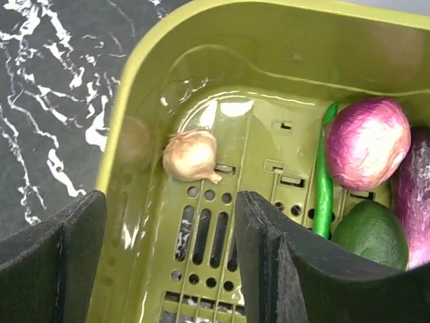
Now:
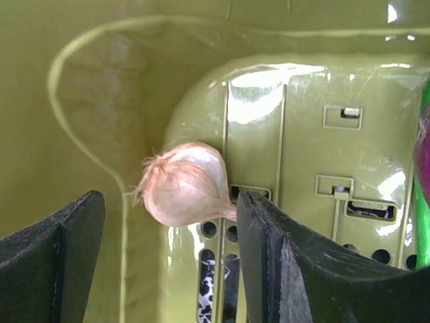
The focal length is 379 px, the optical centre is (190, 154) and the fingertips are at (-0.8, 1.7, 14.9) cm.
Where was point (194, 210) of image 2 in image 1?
[191, 172]
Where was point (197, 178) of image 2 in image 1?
[198, 153]
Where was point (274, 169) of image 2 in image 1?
[241, 154]
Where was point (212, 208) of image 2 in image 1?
[202, 174]
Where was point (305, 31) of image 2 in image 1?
[277, 74]
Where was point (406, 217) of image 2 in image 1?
[310, 186]
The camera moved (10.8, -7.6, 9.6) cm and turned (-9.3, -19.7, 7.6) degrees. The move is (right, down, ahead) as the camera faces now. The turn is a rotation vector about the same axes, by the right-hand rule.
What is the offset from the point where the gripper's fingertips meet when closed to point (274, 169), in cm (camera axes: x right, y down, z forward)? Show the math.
In image 1: (241, 154)
Lens distortion: small
Without the rotation = (241, 154) rotated by (9.3, 19.7, -7.6) degrees = (383, 71)
Disparity in x = 383 - 274 = 109 px
Pixels from centre = 383 - 190 = 193 px
Depth = (focal length × move right - pixels from centre × move ahead) / disparity = (379 × 10.8 - 193 × 9.6) / 109 = (4093.2 - 1852.8) / 109 = 2240.4 / 109 = 20.6 cm
Right of the camera = (x - centre x) × depth / focal length = (274 - 190) × 20.6 / 379 = 4.6 cm
Down from the camera = (y - centre y) × depth / focal length = (169 - 154) × 20.6 / 379 = 0.8 cm
Offset = (right, down, depth) - fingertips = (4.6, 0.8, 20.6) - (-0.8, 1.7, 14.9) = (5.4, -0.9, 5.7) cm
Between the fingers? no
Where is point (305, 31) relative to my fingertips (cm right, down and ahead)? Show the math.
In image 1: (277, 74)
Lens distortion: small
Without the rotation = (277, 74) rotated by (9.3, 19.7, -7.6) degrees = (423, -35)
Disparity in x = 423 - 305 = 118 px
Pixels from centre = 423 - 190 = 233 px
Depth = (focal length × move right - pixels from centre × move ahead) / disparity = (379 × 10.8 - 233 × 9.6) / 118 = (4093.2 - 2236.8) / 118 = 1856.4 / 118 = 15.7 cm
Right of the camera = (x - centre x) × depth / focal length = (305 - 190) × 15.7 / 379 = 4.8 cm
Down from the camera = (y - centre y) × depth / focal length = (31 - 154) × 15.7 / 379 = -5.1 cm
Offset = (right, down, depth) - fingertips = (4.8, -5.1, 15.7) - (-0.8, 1.7, 14.9) = (5.6, -6.8, 0.8) cm
Between the fingers? no
